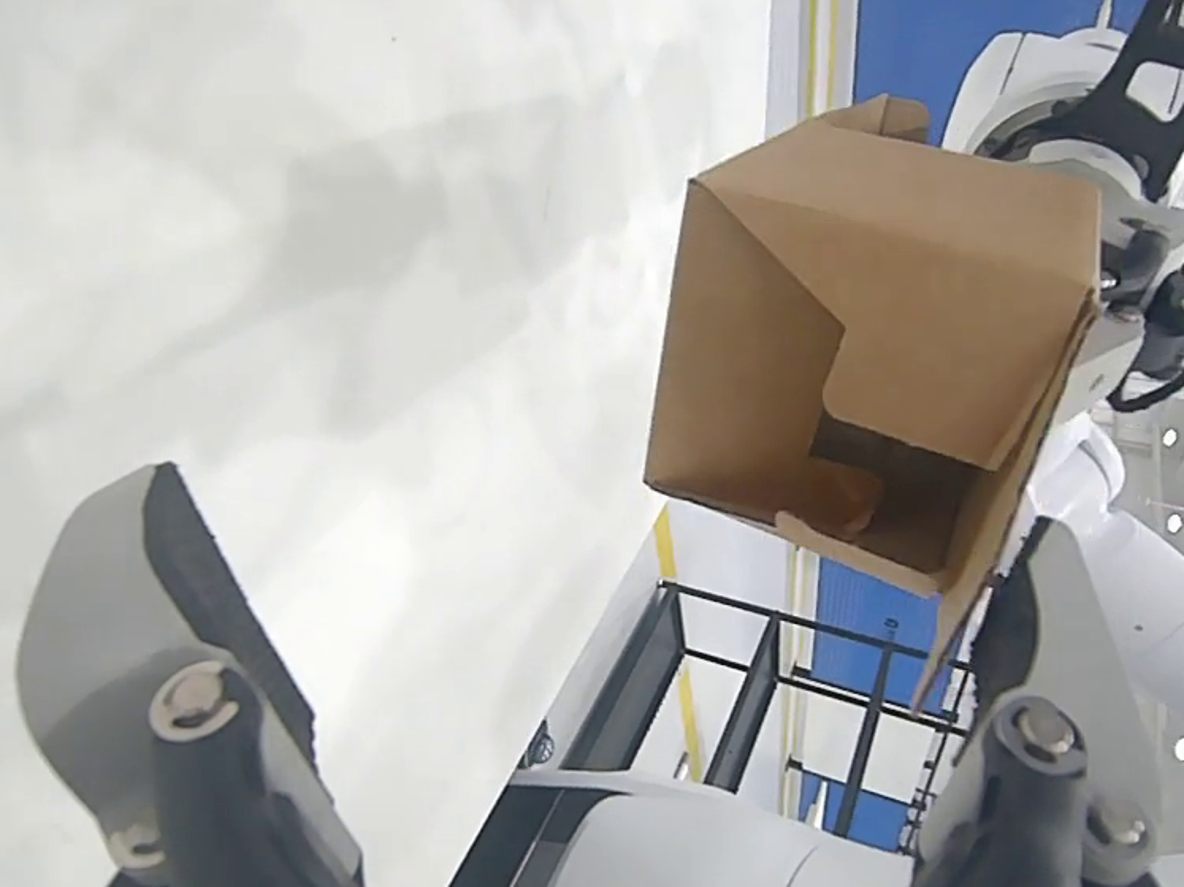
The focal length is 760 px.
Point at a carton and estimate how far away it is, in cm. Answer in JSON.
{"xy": [877, 323], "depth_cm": 15.0}
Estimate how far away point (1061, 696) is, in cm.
8.9
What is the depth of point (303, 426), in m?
0.241
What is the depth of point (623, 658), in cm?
228.7
